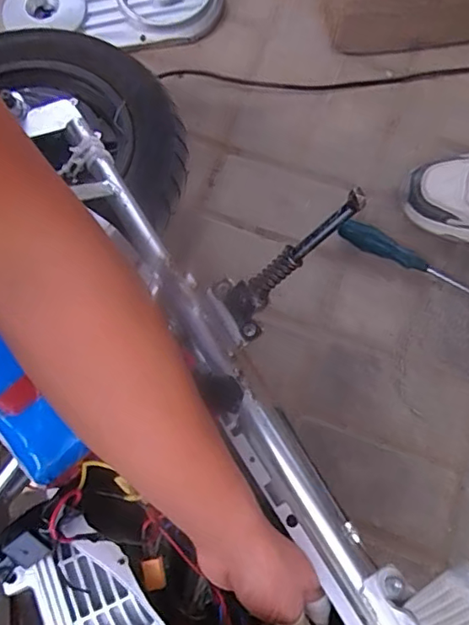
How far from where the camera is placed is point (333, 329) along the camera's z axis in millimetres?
643

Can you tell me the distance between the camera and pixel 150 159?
55.9 centimetres

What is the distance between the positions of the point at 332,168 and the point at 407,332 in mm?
238

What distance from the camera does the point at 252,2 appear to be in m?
0.791

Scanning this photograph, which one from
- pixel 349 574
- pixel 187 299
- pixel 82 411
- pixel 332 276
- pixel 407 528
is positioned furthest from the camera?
pixel 332 276

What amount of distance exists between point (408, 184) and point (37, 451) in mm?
525

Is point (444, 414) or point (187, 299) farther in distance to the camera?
point (444, 414)

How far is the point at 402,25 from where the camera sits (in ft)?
2.316

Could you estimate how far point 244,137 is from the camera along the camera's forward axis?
2.390 feet

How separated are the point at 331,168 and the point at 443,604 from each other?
550mm

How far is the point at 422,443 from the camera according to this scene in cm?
60.2

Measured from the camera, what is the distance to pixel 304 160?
2.346 feet

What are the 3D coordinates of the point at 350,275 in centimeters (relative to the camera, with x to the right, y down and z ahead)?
(14.3, -4.5, 66.2)

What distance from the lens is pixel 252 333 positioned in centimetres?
40.6

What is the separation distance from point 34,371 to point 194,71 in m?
0.549

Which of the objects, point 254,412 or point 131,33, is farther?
point 131,33

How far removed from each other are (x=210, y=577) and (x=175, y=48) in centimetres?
67.4

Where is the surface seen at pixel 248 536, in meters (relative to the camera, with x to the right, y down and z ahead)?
(0.009, 0.149, 0.350)

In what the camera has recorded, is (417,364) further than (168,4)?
No

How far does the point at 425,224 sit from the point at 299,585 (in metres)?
0.464

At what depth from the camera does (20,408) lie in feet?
1.166

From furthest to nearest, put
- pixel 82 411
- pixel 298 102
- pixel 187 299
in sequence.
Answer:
pixel 298 102 → pixel 187 299 → pixel 82 411

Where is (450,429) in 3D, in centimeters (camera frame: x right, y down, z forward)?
(24.6, 13.4, 60.2)
